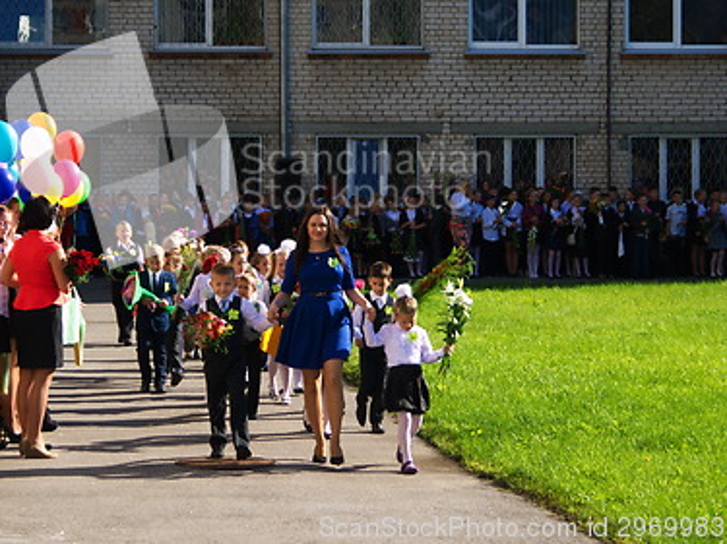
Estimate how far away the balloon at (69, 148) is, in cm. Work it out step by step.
Opposite edges: (69, 129), (69, 160)
True size ≈ 28.6 cm
Size in the image = 160 − 129 = 31 px
Focal length ≈ 1760 px
Depth = focal length × true size / size in the image = 1760 × 28.6 / 31 = 1623.7 cm
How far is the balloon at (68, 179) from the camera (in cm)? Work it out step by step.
Opposite edges: (62, 159), (72, 194)
True size ≈ 31.1 cm
Size in the image = √((72 − 62)² + (194 − 159)²) = 36 px
Depth = focal length × true size / size in the image = 1760 × 31.1 / 36 = 1520.4 cm
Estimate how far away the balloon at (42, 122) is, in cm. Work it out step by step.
Opposite edges: (29, 116), (57, 133)
True size ≈ 32.4 cm
Size in the image = √((57 − 29)² + (133 − 116)²) = 33 px
Depth = focal length × true size / size in the image = 1760 × 32.4 / 33 = 1728.0 cm
